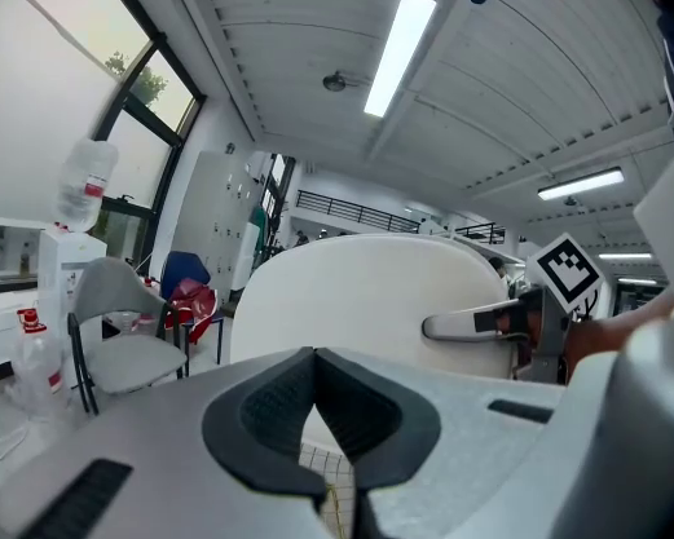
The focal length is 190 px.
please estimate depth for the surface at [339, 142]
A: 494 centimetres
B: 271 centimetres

B

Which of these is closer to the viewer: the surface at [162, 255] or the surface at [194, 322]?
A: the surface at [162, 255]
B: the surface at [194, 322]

B

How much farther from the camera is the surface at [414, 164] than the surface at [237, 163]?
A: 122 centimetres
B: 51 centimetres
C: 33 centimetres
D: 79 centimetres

A

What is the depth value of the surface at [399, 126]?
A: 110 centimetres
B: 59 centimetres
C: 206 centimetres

C

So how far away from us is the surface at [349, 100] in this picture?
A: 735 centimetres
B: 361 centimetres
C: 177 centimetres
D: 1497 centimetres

C

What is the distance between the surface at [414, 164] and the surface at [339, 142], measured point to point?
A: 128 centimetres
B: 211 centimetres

A

